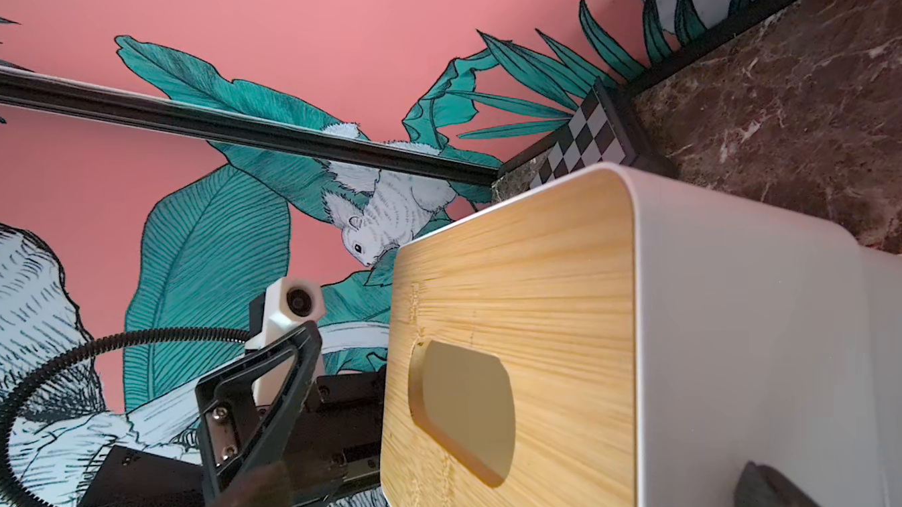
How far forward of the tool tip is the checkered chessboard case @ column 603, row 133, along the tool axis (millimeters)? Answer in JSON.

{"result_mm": 428}

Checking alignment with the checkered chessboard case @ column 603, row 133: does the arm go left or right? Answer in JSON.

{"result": "right"}

